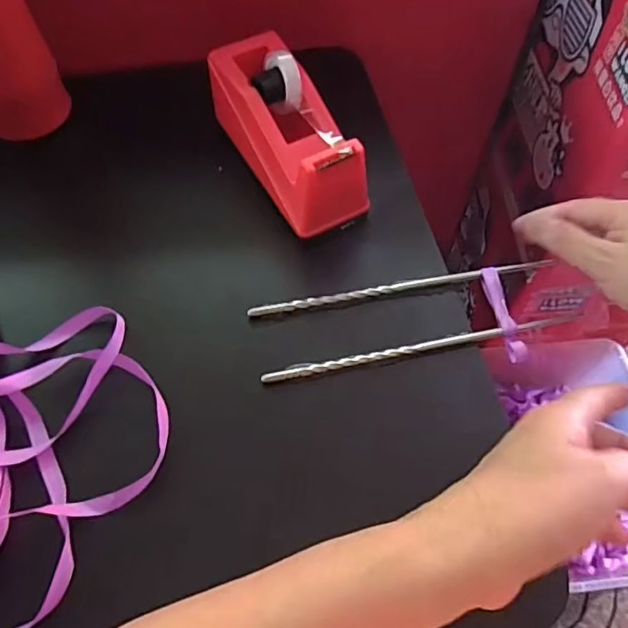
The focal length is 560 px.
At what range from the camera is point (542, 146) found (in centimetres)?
57.4

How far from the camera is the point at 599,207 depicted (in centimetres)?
36.5

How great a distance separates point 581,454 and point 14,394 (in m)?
0.310

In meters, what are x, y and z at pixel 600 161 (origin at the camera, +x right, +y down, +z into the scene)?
(0.239, -0.127, 0.470)

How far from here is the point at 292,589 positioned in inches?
8.55

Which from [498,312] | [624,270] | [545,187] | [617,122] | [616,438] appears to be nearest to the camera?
[616,438]

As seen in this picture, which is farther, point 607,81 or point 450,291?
point 607,81

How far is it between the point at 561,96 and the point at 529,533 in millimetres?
464

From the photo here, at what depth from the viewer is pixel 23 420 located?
340 mm

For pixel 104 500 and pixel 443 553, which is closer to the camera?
pixel 443 553

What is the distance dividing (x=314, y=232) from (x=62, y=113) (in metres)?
0.255

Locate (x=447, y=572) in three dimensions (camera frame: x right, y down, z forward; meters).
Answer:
(0.050, 0.098, 0.213)

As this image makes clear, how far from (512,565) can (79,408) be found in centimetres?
25.7

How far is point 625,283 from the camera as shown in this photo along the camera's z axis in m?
0.334

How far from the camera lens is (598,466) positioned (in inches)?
8.86

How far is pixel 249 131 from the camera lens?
0.418 metres

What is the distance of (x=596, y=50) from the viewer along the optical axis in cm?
47.5

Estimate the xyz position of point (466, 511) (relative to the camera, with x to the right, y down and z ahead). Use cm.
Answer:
(6.0, 7.8, 22.2)

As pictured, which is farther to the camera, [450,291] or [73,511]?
[450,291]

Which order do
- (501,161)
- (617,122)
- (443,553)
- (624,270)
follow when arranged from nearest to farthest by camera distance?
(443,553) < (624,270) < (617,122) < (501,161)

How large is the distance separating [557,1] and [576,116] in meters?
0.128

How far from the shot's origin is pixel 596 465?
22.4 cm

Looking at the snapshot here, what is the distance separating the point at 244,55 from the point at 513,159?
0.360 meters
